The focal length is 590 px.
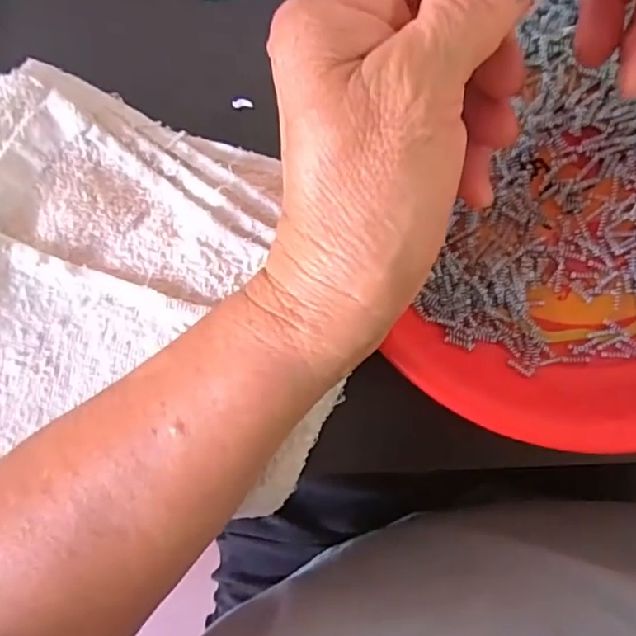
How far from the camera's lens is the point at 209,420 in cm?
18.8

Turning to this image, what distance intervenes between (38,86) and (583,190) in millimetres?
241

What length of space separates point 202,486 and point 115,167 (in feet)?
0.492

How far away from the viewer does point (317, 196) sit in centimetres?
16.9

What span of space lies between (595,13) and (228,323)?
16.1cm

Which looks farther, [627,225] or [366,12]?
[627,225]

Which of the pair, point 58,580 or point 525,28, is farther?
point 525,28

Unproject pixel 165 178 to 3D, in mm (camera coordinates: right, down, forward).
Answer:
(-65, -59, 268)

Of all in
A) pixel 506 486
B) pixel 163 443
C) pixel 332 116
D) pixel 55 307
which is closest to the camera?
pixel 332 116

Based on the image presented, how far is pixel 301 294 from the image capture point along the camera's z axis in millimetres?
178

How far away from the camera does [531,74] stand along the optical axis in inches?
10.23

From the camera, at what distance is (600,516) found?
295 mm

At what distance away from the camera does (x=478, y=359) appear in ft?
0.800

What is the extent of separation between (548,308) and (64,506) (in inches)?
7.90

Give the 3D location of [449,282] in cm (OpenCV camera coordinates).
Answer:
(5.7, -1.5, 25.0)

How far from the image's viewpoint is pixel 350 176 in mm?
164

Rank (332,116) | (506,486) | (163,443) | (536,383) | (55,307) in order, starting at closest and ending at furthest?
(332,116), (163,443), (536,383), (55,307), (506,486)

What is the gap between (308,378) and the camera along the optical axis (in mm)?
187

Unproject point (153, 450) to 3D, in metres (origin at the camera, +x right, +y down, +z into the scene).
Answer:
(-0.052, 0.043, 0.193)

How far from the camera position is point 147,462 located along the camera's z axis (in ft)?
0.633

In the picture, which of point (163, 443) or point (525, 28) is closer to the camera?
point (163, 443)

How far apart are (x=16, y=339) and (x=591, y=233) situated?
0.249 meters

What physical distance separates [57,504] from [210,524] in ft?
0.169
